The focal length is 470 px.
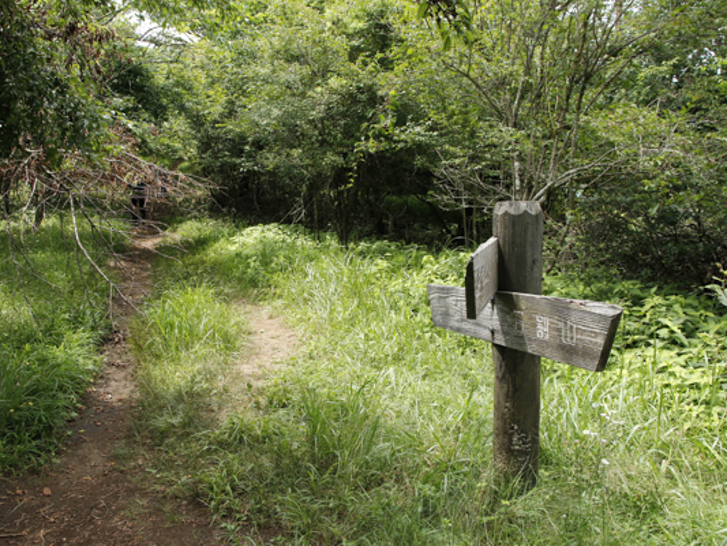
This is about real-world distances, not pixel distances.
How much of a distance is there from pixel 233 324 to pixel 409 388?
263cm

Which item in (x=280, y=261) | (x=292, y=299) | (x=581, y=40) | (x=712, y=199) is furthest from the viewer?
(x=280, y=261)

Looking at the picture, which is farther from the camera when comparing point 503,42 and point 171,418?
point 503,42

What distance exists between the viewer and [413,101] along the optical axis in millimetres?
7924

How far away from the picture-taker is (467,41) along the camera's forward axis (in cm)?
291

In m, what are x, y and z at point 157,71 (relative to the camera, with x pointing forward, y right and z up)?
(13.13, -5.82, 5.68)

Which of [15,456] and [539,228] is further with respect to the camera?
[15,456]

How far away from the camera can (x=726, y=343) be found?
3495mm

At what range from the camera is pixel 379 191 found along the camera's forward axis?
415 inches

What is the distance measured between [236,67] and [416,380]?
33.1 feet

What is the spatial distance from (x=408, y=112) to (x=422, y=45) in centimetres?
265

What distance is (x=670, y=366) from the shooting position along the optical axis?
11.9 feet

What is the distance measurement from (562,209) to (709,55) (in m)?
5.50

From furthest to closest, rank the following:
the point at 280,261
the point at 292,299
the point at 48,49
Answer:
the point at 280,261, the point at 292,299, the point at 48,49

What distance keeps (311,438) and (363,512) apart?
756 mm

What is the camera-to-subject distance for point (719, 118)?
20.3ft

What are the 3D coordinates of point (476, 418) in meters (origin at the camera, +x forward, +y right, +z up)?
(3.23, 0.77, -0.99)

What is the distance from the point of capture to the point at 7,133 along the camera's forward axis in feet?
8.90

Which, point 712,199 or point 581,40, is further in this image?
point 581,40

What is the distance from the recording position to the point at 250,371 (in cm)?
466

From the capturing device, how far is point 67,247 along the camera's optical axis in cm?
851

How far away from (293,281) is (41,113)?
4.31 m

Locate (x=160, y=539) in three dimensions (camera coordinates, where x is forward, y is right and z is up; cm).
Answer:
(270, -118, -155)
